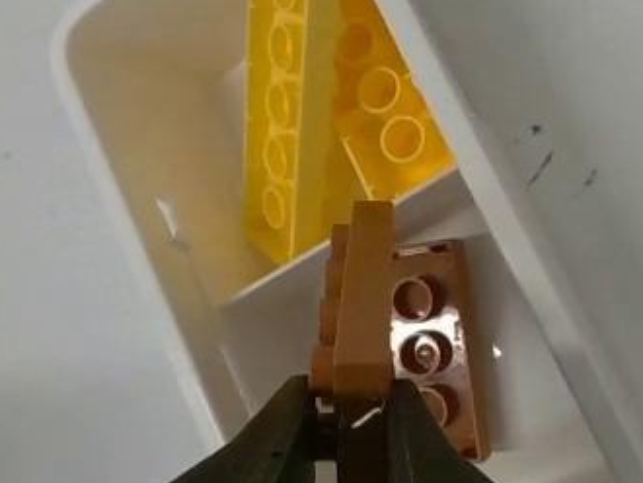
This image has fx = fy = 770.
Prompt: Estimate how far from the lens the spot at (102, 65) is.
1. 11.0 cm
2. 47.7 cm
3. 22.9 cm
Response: 3

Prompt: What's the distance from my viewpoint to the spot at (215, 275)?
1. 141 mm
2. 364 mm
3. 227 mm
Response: 3

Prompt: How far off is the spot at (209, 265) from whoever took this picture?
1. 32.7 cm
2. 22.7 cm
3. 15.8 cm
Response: 2

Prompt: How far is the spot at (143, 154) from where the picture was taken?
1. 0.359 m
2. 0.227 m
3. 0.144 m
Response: 2

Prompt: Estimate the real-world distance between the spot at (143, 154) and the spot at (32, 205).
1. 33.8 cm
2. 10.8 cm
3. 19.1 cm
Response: 2

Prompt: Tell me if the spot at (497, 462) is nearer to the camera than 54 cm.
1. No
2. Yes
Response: 2

